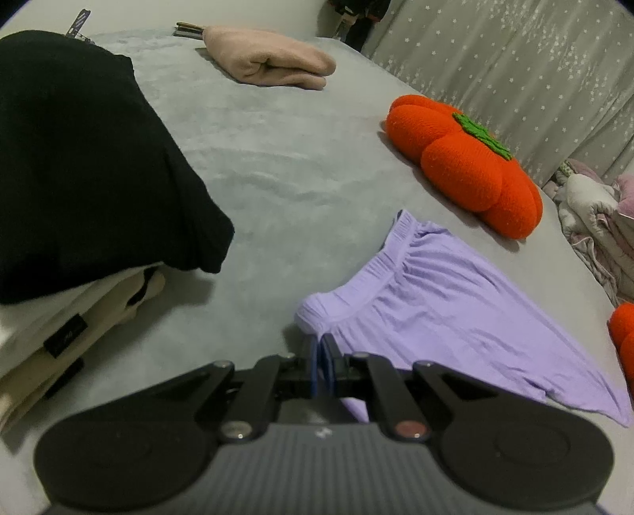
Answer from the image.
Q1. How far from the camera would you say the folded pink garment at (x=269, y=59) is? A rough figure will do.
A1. 435 mm

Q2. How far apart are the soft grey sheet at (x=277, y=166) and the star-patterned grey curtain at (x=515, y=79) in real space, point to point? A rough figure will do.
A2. 2335 mm

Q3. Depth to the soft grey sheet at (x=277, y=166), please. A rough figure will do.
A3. 300 mm

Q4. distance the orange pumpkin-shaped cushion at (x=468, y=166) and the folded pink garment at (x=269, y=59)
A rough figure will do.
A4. 396 mm

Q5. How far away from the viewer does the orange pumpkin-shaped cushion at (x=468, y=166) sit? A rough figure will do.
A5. 385 mm

